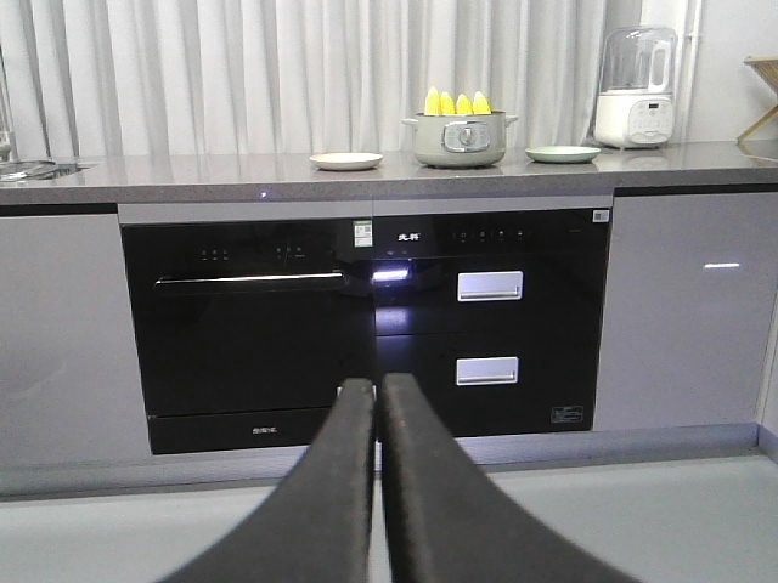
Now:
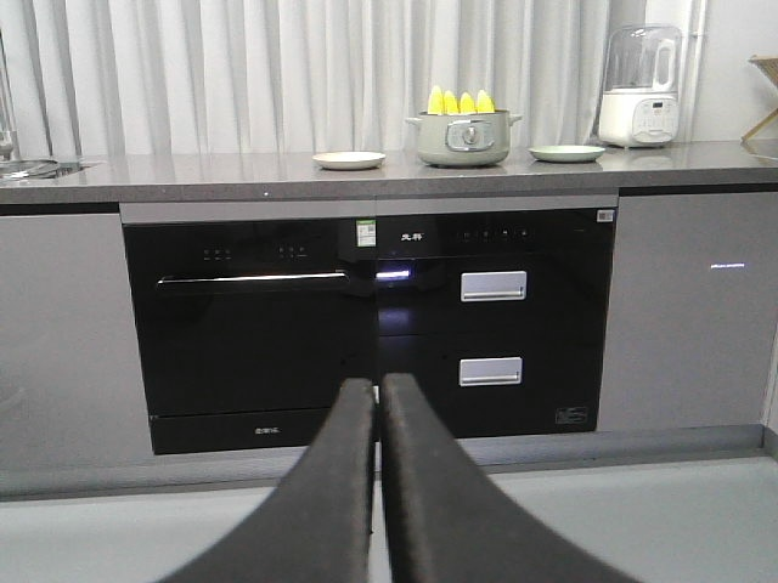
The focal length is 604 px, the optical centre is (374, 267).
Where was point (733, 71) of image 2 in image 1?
[728, 72]
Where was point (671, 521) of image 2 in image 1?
[667, 519]
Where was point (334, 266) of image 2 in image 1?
[332, 266]
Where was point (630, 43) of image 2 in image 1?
[625, 44]
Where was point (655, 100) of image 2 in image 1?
[651, 101]
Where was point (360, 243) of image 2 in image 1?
[357, 243]
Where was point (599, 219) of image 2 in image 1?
[595, 219]
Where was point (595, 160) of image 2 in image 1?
[590, 161]
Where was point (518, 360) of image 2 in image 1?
[514, 359]
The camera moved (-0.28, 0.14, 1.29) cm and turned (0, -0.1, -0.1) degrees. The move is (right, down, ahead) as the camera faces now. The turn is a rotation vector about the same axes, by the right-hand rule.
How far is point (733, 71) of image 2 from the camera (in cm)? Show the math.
Same point in image 1: (728, 72)
Lens distortion: small
Corrected for the turn = (728, 72) rotated by (0, 0.1, 0.1) degrees = (730, 72)
Shift in x = 730 − 733 = -3 px, too small to triangulate
Estimated depth ≈ 195.2 cm
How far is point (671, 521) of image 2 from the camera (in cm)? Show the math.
Same point in image 1: (667, 519)
Lens distortion: small
Corrected for the turn = (667, 519) rotated by (0, 0.1, 0.1) degrees = (668, 520)
Shift in x = 668 − 671 = -3 px, too small to triangulate
Estimated depth ≈ 141.9 cm
